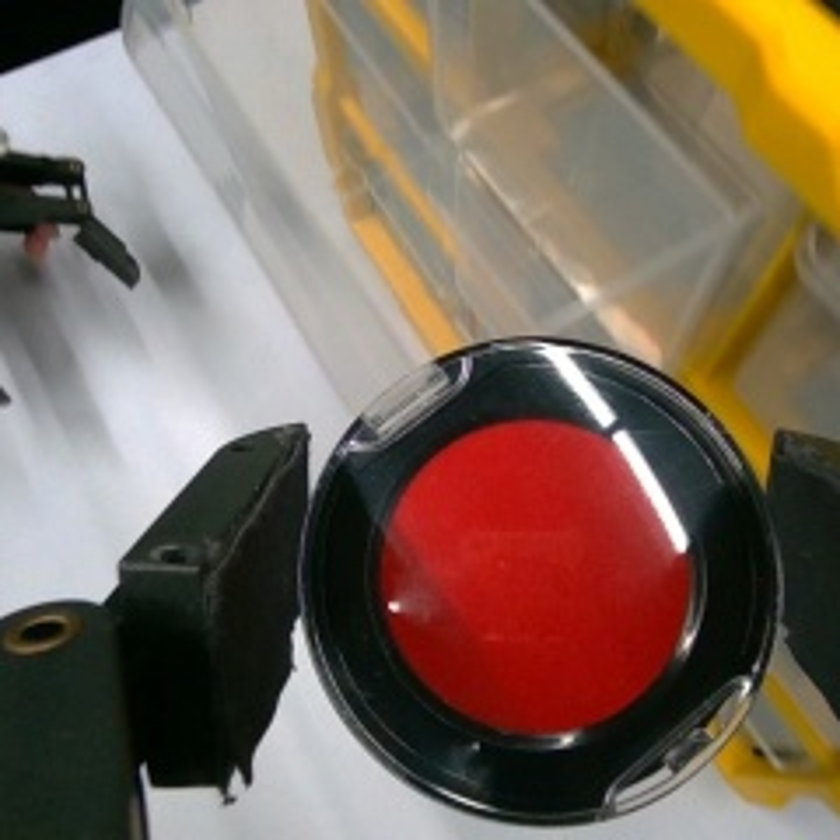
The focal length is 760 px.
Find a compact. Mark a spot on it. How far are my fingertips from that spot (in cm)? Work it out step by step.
Where the fingertips would meet: pixel (520, 478), depth ≈ 11.2 cm
Compact: pixel (540, 582), depth ≈ 8.0 cm
Ahead = object depth - fingertip depth = 8.0 - 11.2 = -3.2 cm
Right of the fingertips ≈ 0.0 cm
Down from the fingertips ≈ 0.9 cm
Total distance = √(ahead² + right² + down²) = √((-3.2)² + 0.0² + 0.9²) = 3.3 cm
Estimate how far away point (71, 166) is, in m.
0.41
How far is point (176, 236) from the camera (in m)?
0.49
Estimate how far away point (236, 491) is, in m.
0.08
